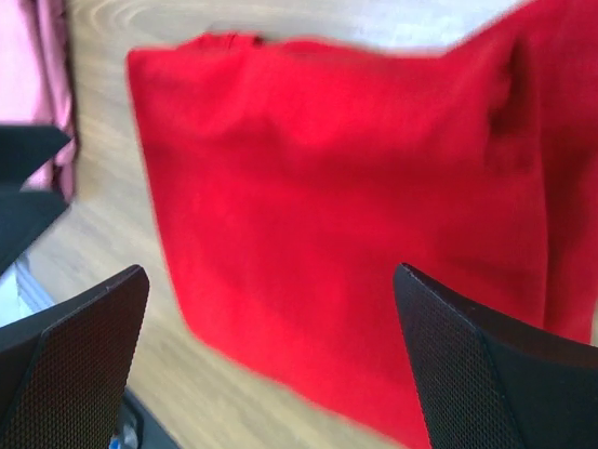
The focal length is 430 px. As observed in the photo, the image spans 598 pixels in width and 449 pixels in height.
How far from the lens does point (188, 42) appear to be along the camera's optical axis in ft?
0.92

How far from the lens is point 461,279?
0.546ft

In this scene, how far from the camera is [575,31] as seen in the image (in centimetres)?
13.8

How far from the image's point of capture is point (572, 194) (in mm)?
148

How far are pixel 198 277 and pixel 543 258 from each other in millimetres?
200

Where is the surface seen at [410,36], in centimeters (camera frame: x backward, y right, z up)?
(-18.7, 4.9, 8.3)

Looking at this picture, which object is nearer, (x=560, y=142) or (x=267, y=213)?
(x=560, y=142)

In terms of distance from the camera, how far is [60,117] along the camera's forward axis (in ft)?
1.34

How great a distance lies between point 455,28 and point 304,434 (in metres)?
0.27

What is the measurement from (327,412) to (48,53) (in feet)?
1.27

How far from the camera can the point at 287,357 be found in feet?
0.81

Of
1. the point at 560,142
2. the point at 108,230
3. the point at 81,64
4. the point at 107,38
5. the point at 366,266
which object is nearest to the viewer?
the point at 560,142

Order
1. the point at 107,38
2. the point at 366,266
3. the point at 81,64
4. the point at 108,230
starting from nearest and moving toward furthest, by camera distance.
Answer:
the point at 366,266 → the point at 107,38 → the point at 81,64 → the point at 108,230

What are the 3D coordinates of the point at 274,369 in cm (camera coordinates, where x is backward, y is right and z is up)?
(-25.6, -1.5, -8.7)

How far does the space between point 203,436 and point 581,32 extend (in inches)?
16.14

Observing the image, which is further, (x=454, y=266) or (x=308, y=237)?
(x=308, y=237)

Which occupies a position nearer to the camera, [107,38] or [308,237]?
[308,237]

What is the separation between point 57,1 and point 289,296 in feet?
1.16

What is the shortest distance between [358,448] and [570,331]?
0.525ft

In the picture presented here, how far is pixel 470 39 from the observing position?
0.17 meters

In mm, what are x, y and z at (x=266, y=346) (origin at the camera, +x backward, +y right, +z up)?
(-255, -20, -73)

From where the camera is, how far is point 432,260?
0.17 metres

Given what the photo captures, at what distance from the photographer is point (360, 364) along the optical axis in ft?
0.70
